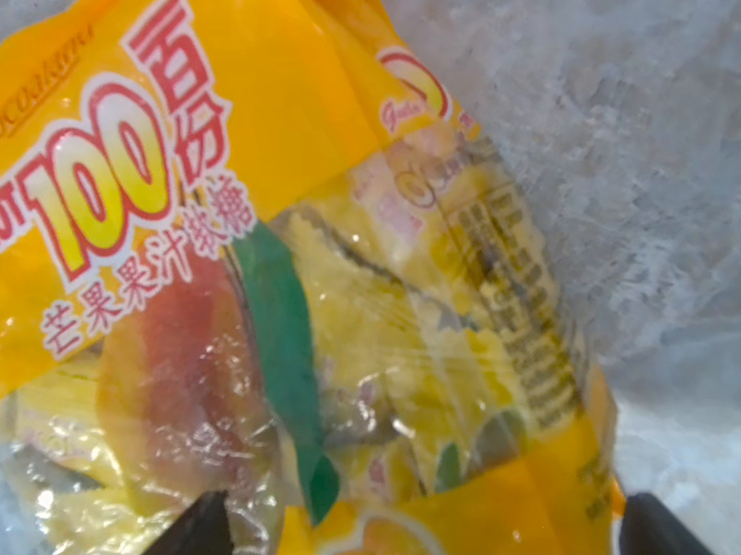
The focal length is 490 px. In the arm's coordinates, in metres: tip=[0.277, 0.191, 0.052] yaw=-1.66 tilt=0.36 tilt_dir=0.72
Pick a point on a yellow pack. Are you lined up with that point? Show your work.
Yellow pack: pixel (227, 285)
Where the gripper would land: (436, 521)
Error right in the image ≈ -0.038 m
Error up in the image ≈ 0.044 m
Image right, in the arm's axes = (cos(yaw), sin(yaw)) = (cos(-1.66), sin(-1.66)) = (-0.089, -0.996)
Image up, in the arm's axes = (-sin(yaw), cos(yaw)) = (0.996, -0.089)
Move = error right * image right + error up * image up = -0.038 * (-0.089, -0.996) + 0.044 * (0.996, -0.089) = (0.047, 0.034) m
Target = tip + move = (0.277, 0.191) + (0.047, 0.034) = (0.324, 0.225) m
Distance to move = sqrt(0.047^2 + 0.034^2) = 0.058 m
Lined up (within 0.02 m)? 0.058 >= 0.02, so no
